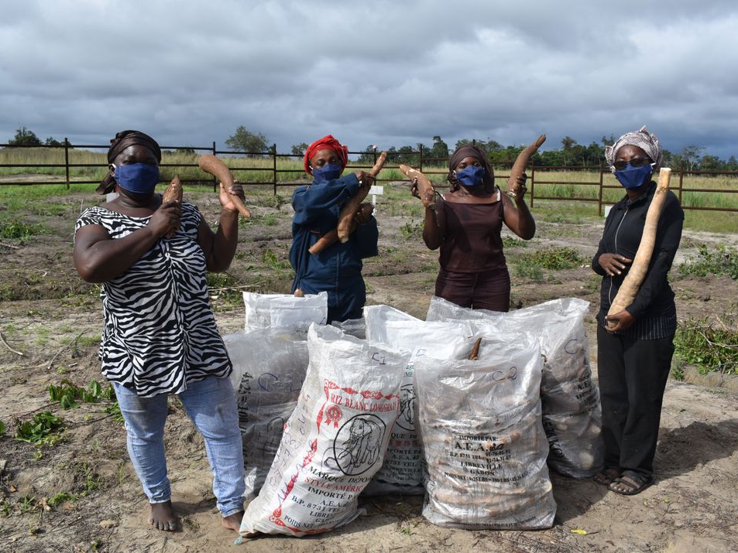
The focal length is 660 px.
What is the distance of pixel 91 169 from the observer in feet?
63.8

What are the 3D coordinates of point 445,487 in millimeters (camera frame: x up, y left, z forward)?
(-794, -288, 2494)

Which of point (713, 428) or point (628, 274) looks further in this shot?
point (713, 428)

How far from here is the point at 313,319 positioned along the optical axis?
3.01 metres

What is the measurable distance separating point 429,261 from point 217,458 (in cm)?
672

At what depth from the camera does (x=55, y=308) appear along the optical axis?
233 inches

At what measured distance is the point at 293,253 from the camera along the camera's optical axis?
321 centimetres

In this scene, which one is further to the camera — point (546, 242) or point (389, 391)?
point (546, 242)

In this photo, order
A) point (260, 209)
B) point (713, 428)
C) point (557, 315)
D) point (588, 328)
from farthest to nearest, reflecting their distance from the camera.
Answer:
point (260, 209)
point (588, 328)
point (713, 428)
point (557, 315)

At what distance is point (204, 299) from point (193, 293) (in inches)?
2.4

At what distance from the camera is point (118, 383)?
2.33 metres

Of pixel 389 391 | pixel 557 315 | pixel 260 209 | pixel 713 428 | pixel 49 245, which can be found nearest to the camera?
pixel 389 391

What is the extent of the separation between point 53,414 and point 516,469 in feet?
8.04

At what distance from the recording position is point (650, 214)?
263 centimetres

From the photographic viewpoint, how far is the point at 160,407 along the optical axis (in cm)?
246

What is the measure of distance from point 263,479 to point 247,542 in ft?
1.21

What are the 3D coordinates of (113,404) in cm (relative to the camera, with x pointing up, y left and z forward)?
(-70, 141, 362)

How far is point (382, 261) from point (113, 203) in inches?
257

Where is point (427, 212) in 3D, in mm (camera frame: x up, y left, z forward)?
(299, -273, 3083)

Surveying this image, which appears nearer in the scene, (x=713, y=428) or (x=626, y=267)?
(x=626, y=267)

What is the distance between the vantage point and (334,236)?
3054 millimetres

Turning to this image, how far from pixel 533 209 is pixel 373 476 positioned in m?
15.2

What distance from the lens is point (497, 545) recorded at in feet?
7.92
